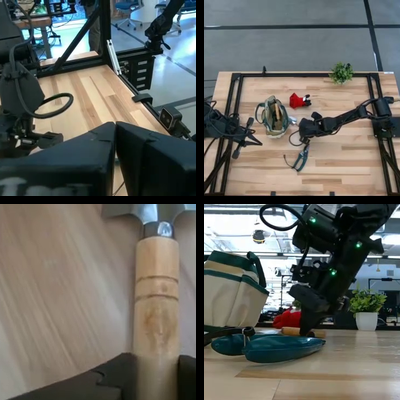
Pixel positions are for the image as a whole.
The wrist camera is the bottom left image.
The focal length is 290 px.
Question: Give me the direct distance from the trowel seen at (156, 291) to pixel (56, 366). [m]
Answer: 0.041 meters

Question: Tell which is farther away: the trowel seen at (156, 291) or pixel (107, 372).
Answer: the trowel seen at (156, 291)

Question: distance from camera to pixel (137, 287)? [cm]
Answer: 9.9 centimeters

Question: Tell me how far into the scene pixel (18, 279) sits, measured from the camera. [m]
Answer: 0.102 meters

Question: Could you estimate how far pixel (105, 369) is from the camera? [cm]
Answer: 7.4 centimeters

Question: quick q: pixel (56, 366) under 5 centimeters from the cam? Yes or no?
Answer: no

